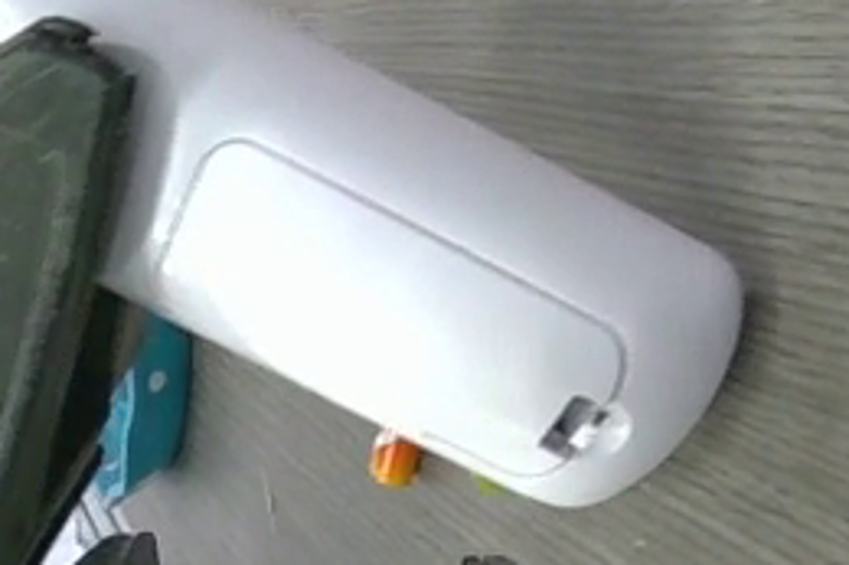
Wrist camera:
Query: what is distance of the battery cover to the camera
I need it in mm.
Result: The z-distance from the camera to the battery cover is 162mm.
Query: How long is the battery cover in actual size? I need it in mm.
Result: Judging from the image, the battery cover is about 56mm long.
